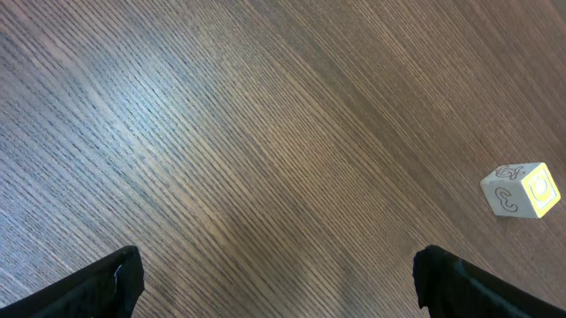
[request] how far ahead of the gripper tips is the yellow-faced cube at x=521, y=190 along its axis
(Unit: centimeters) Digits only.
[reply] 10.2
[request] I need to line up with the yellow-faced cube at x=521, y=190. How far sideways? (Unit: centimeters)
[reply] right: 17.0
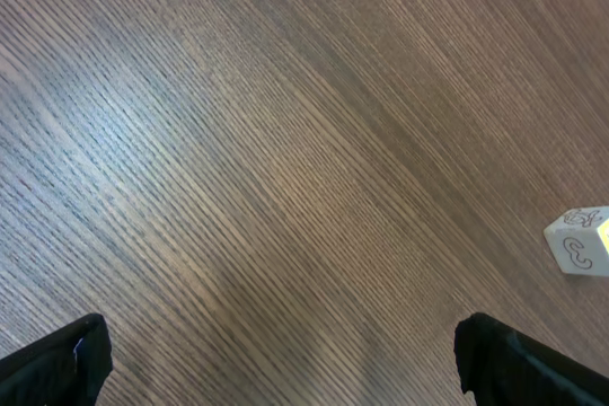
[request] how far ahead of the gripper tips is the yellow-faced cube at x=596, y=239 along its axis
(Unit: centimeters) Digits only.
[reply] 9.6
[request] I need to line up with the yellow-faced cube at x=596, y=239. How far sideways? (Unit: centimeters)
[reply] right: 16.5
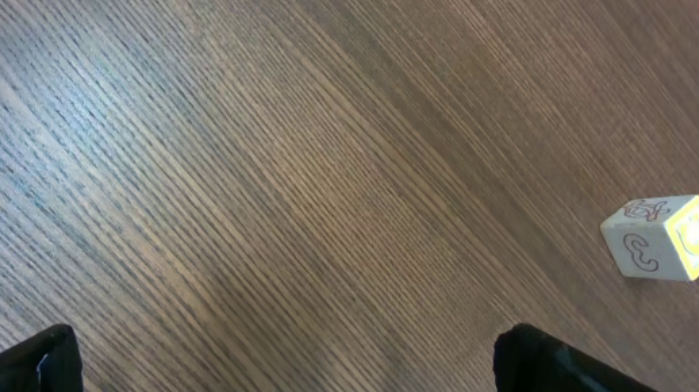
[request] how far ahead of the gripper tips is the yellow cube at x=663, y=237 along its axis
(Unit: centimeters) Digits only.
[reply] 9.6
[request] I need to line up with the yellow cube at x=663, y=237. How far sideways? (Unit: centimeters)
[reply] right: 16.5
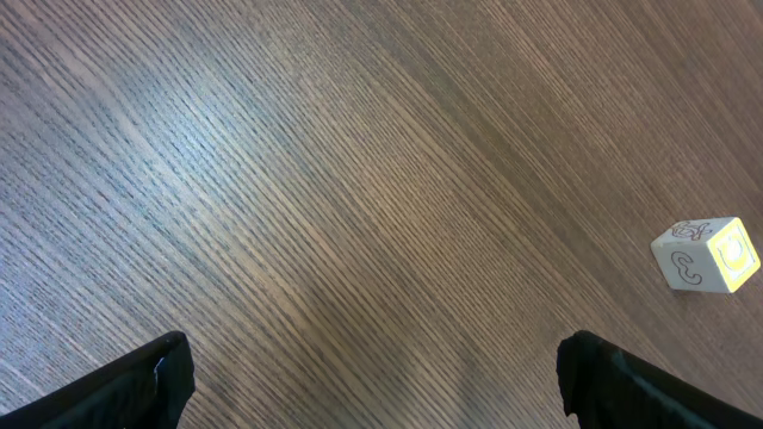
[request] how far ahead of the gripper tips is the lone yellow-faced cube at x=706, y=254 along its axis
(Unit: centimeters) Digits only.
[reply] 9.6
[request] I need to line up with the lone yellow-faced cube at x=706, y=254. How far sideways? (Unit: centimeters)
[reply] right: 16.5
